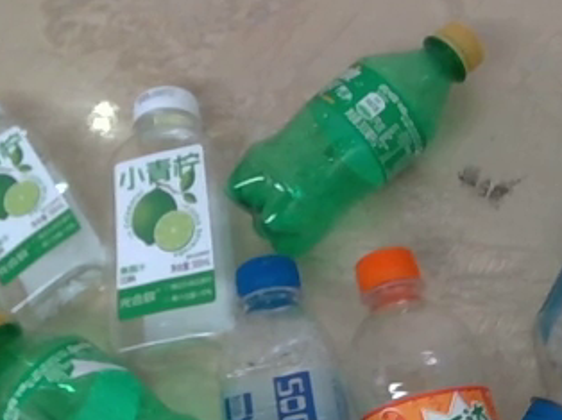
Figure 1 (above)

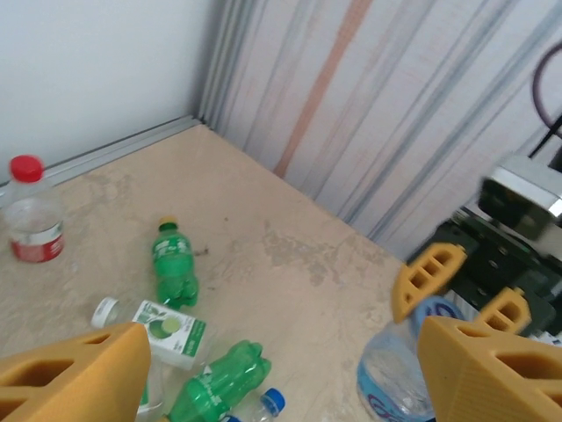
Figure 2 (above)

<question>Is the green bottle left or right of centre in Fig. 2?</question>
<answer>Left.</answer>
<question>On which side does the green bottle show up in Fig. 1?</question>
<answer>Right.</answer>
